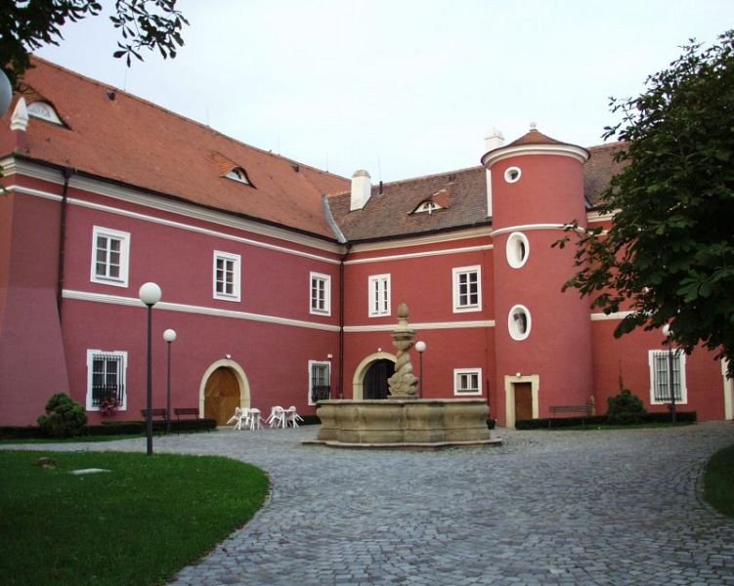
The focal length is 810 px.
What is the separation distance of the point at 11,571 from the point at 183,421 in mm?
17517

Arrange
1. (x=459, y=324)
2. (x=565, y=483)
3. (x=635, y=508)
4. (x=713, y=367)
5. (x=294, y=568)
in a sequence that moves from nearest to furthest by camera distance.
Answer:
(x=294, y=568) < (x=635, y=508) < (x=565, y=483) < (x=713, y=367) < (x=459, y=324)

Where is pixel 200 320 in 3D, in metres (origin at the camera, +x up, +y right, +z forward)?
(-0.90, -5.35, 26.17)

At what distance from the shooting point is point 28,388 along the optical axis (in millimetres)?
20484

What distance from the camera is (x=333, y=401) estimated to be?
17859mm

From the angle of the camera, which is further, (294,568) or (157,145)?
(157,145)

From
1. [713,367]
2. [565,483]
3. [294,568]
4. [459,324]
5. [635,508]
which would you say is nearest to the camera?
[294,568]

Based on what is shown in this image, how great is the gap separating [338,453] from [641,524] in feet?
27.1

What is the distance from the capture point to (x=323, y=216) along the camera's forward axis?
34.0 m

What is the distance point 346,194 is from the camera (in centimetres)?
3519

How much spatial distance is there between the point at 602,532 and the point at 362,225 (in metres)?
26.1

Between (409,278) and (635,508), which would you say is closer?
(635,508)

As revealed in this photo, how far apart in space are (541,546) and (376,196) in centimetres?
2851

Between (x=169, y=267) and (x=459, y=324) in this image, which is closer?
(x=169, y=267)

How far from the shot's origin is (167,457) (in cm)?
1367

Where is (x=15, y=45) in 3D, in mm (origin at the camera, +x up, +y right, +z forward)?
(2072, -2942, 6797)

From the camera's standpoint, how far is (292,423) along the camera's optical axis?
2797 cm

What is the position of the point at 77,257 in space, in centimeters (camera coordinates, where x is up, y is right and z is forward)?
(98, -796, 2238)

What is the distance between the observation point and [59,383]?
832 inches

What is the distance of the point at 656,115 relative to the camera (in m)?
9.95

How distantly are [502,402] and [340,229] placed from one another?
34.7ft

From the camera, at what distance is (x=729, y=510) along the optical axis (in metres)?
8.54

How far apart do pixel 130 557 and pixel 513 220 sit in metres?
22.8
